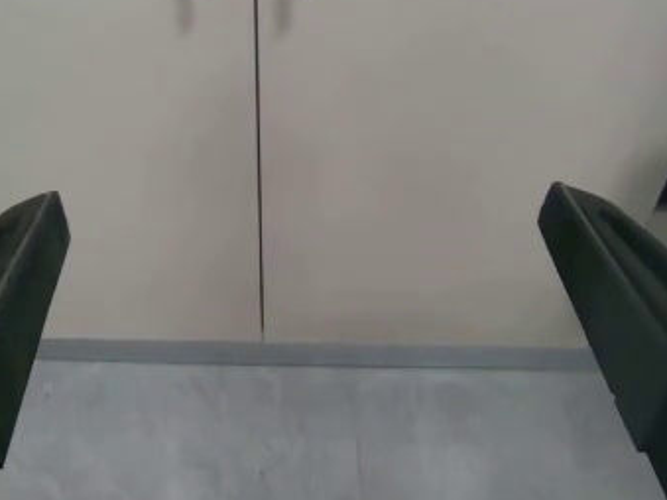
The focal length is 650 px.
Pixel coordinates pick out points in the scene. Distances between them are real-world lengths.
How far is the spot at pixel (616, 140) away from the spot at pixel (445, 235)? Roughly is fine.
Approx. 18 centimetres
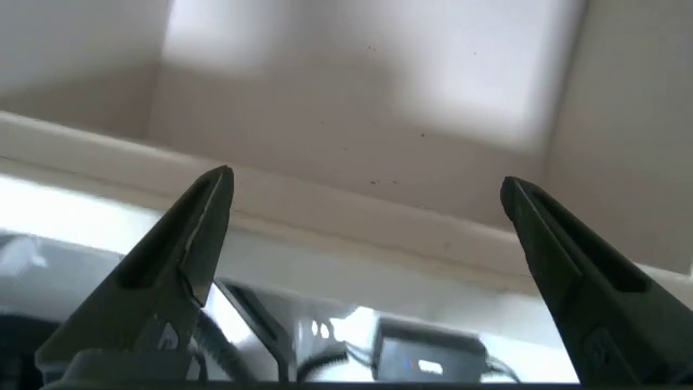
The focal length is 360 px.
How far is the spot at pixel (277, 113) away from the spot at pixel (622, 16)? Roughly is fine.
Approx. 25 centimetres
